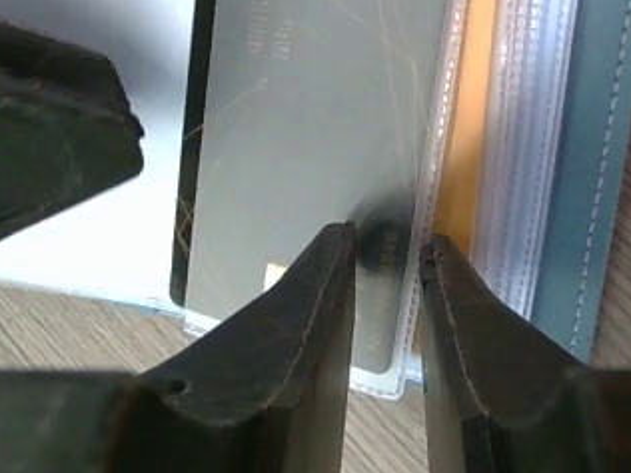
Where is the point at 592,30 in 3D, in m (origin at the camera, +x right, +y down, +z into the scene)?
(0.049, -0.036, 0.131)

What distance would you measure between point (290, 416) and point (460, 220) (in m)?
0.083

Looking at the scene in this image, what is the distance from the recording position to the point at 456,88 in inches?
5.54

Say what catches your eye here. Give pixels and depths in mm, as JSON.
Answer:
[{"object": "orange-tan card", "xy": [480, 76], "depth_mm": 138}, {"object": "silvery-grey card", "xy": [326, 96], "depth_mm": 153}]

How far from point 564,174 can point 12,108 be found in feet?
0.319

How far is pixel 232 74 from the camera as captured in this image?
0.163 meters

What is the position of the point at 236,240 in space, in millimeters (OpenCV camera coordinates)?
(-17, 1, 172)

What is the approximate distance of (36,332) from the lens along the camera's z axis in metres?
0.231

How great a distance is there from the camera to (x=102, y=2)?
17.7 cm

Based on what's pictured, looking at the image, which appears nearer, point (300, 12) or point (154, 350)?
point (300, 12)

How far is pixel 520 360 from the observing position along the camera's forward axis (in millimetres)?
85

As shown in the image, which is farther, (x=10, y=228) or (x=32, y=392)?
(x=10, y=228)

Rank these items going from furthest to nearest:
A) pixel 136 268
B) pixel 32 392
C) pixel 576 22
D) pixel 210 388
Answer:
pixel 136 268
pixel 576 22
pixel 210 388
pixel 32 392

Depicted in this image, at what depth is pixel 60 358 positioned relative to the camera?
22.8 cm

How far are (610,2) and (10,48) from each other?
112mm

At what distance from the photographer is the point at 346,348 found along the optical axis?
139mm

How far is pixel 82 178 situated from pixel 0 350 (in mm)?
111

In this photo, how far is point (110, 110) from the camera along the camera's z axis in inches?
5.75
